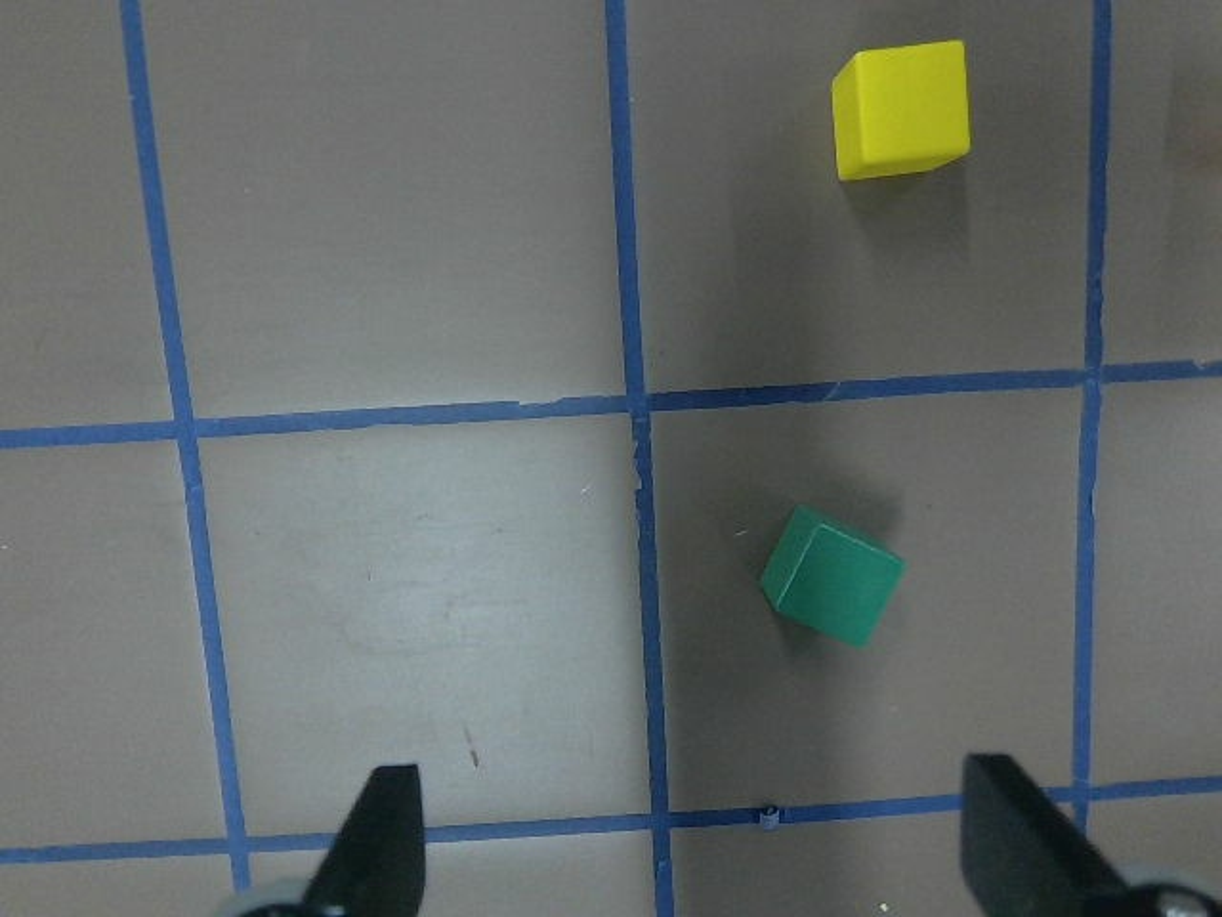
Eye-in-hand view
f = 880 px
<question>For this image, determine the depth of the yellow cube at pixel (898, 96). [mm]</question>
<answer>approximately 403 mm</answer>
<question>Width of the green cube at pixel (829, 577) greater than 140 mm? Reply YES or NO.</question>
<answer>NO</answer>
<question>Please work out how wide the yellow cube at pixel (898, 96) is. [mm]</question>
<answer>approximately 59 mm</answer>
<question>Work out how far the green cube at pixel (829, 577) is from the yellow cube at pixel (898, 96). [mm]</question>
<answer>approximately 227 mm</answer>
